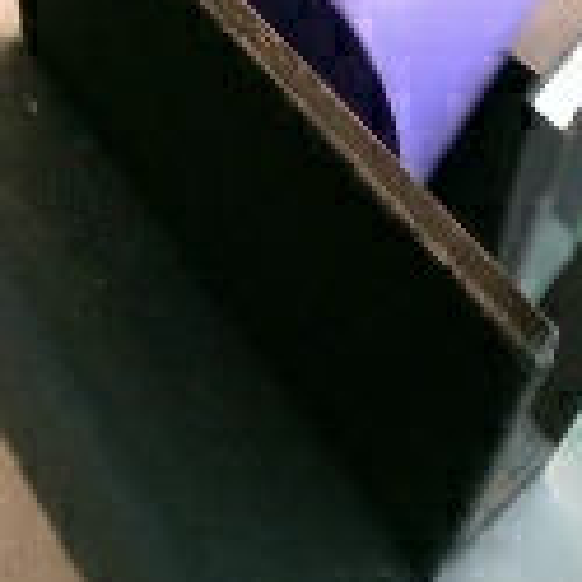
Input: Camera distance of pixel (509,463)?
a) 11.0 inches
b) 5.6 inches
Output: b
Input: which is deeper pixel (463,253) or pixel (542,211)
a) pixel (463,253)
b) pixel (542,211)
Output: b
Input: How far away does pixel (477,398) sit from the point where this was shot?
a) 10.1 inches
b) 3.3 inches
c) 5.8 inches
d) 1.9 inches
Output: b
Input: From the camera, how far is pixel (188,20)?
a) 4.0 inches
b) 1.8 inches
Output: a
Input: how far past pixel (76,514) is pixel (286,421), depth-wise
a) 0.7 inches
b) 1.5 inches
c) 2.2 inches
d) 1.1 inches
Output: b
Input: Give an estimate of the distance between pixel (477,398) and pixel (76,514).
a) 0.4 inches
b) 1.8 inches
c) 0.9 inches
Output: b
